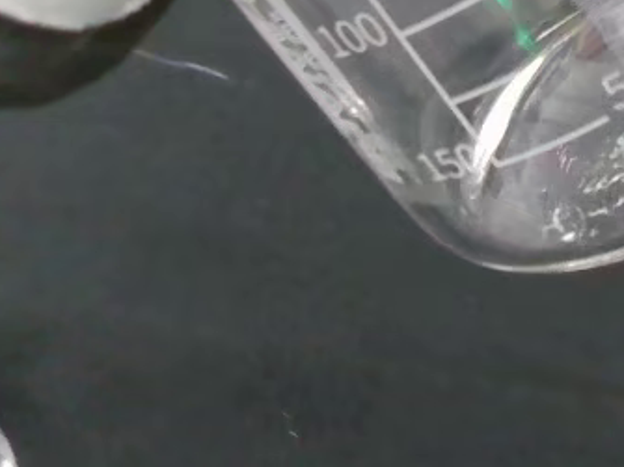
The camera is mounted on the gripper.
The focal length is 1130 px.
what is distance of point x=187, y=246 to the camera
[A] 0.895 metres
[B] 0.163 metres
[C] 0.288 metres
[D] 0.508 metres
[C] 0.288 metres
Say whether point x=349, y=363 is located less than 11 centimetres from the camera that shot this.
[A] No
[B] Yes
[A] No
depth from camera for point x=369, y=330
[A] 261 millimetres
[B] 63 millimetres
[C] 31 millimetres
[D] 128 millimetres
[A] 261 millimetres
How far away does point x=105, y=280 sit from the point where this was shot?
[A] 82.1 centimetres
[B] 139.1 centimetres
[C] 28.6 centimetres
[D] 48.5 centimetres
[C] 28.6 centimetres
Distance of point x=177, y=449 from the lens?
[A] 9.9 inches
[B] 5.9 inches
[A] 9.9 inches
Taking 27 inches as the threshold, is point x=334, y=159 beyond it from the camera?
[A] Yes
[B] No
[B] No
